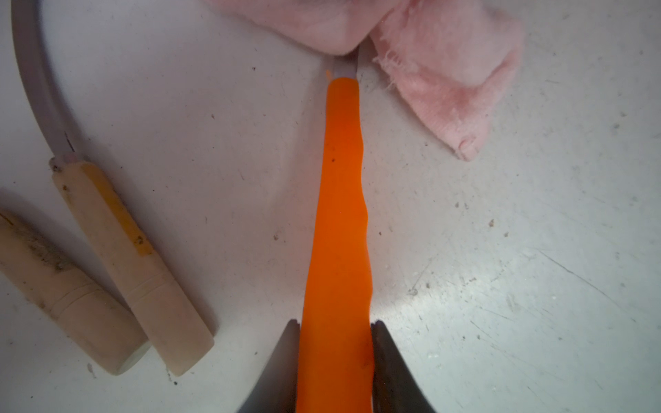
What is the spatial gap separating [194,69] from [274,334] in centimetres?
15.5

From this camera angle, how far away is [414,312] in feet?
0.428

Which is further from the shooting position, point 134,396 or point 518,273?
point 134,396

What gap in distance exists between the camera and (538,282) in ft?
0.403

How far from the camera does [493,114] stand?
0.120 metres

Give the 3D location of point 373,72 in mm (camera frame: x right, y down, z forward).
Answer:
(22, -66, 124)

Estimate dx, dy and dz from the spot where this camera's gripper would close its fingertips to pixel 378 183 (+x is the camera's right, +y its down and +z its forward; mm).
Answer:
(25, -61, 33)

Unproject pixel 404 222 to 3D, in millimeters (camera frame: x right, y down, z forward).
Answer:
(40, 10, 128)

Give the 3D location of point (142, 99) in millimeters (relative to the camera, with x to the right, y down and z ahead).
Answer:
(-115, -59, 140)

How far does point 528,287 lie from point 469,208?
0.167ft

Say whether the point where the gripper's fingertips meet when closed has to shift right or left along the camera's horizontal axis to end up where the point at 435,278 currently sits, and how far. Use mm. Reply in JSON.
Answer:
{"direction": "right", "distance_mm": 57}

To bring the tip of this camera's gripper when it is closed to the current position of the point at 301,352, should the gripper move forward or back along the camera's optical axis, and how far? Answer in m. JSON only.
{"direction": "back", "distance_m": 0.022}

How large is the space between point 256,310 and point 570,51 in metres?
0.213

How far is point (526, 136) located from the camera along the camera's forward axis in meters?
0.119

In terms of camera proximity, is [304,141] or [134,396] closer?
[304,141]

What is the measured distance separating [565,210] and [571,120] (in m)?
0.043

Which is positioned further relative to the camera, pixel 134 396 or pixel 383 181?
pixel 134 396

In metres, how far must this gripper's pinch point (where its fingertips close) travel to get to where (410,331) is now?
0.060

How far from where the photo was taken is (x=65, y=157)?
0.131m

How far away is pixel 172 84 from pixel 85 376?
189 mm

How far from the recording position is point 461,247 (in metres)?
0.126

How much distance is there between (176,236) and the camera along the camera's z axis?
142mm

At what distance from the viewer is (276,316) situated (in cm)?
13.9

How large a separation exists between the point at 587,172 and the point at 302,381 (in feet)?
0.528

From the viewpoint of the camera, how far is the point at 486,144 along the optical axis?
12.1 cm
